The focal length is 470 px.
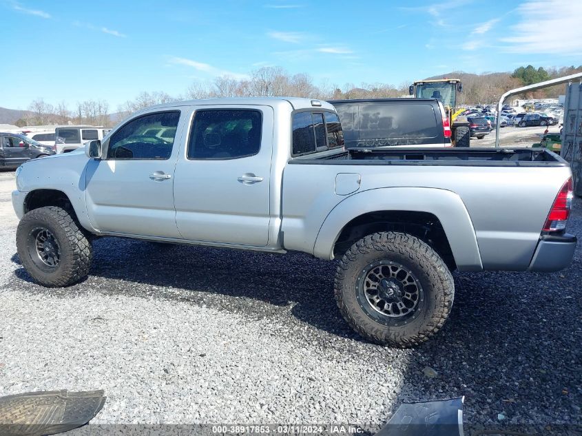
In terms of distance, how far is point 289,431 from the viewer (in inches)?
110

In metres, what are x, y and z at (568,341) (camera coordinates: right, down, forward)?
(2.17, 0.96, 3.71)

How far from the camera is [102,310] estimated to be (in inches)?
180

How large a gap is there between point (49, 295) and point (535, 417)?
4.60 metres

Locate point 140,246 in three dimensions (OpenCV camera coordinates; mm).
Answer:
(-2169, 418, 6859)

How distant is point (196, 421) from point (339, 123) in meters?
3.65

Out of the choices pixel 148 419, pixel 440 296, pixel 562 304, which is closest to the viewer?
pixel 148 419

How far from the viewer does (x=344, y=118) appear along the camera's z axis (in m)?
9.58

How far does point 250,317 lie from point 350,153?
7.67 ft

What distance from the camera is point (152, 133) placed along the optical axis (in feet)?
15.7

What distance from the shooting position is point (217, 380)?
3.34m

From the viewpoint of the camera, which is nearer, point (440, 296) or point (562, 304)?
point (440, 296)

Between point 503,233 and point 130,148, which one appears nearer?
point 503,233

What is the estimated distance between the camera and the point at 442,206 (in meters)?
3.50

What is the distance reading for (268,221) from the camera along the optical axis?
4.11 meters

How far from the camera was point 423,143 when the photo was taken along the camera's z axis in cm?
914

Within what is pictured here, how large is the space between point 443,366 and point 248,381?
1410 mm

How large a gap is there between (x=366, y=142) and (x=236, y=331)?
241 inches

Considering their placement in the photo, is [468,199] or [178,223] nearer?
[468,199]

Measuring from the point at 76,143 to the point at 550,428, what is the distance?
2181cm

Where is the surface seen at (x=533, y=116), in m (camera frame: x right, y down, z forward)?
(26.11, -10.98, 51.16)

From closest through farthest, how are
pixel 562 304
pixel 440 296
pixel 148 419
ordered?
pixel 148 419 < pixel 440 296 < pixel 562 304

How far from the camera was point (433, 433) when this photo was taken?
2.42m
